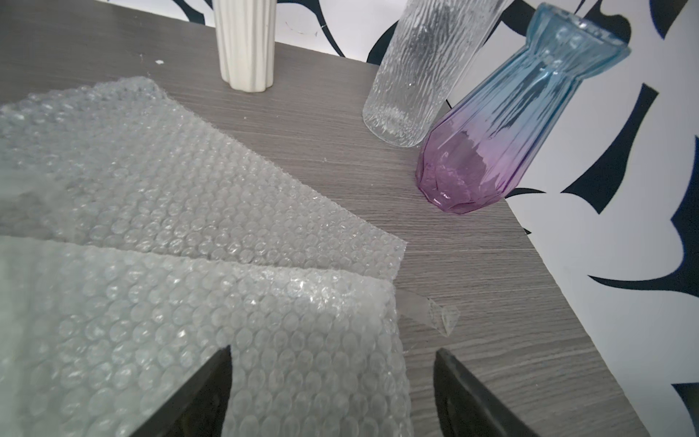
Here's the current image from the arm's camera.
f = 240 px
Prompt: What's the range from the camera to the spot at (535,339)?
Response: 193 mm

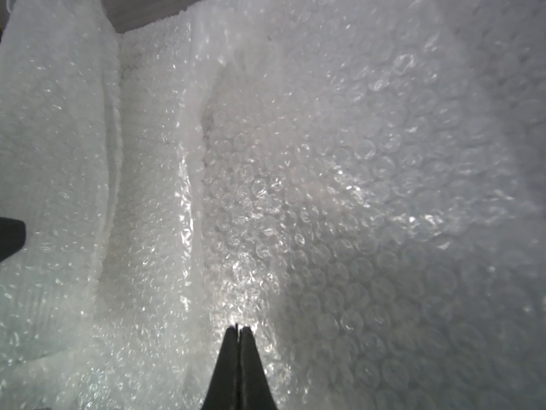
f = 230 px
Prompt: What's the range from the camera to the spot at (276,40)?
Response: 143 mm

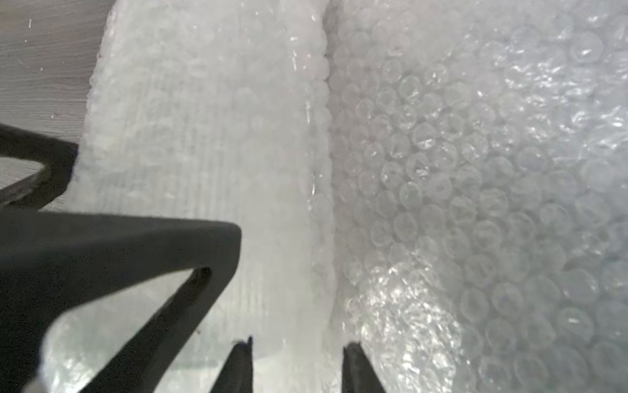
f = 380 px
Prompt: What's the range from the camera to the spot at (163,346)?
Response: 96 mm

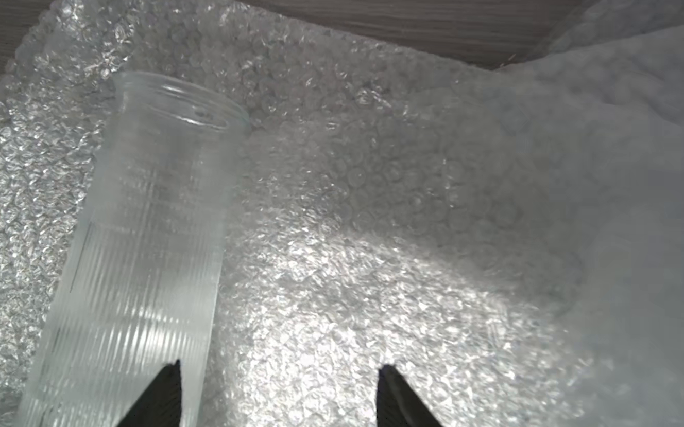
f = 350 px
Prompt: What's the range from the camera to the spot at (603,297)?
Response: 171 mm

